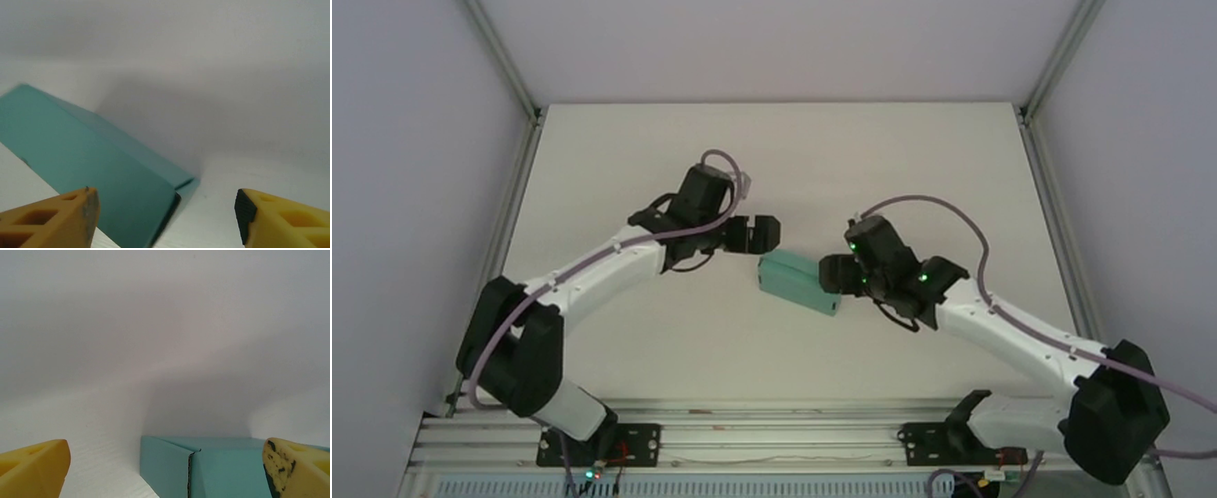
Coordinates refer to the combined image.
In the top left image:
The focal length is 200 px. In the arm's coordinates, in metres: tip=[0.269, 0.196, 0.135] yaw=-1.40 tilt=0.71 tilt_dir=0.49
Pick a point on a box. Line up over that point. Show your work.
Box: at (77, 150)
Going straight down, the gripper lands at: (177, 194)
Error right in the image ≈ -0.068 m
Error up in the image ≈ 0.026 m
Image right, in the arm's axes = (cos(yaw), sin(yaw)) = (cos(-1.40), sin(-1.40)) = (0.170, -0.985)
Image up, in the arm's axes = (-sin(yaw), cos(yaw)) = (0.985, 0.170)
Move = error right × image right + error up × image up = -0.068 × (0.170, -0.985) + 0.026 × (0.985, 0.170) = (0.014, 0.071) m
Target = tip + move = (0.269, 0.196) + (0.014, 0.071) = (0.283, 0.267) m
Distance to move = √(0.014² + 0.071²) = 0.072 m
Lined up before moving (within 0.02 m)? 0.072 ≥ 0.02, so no
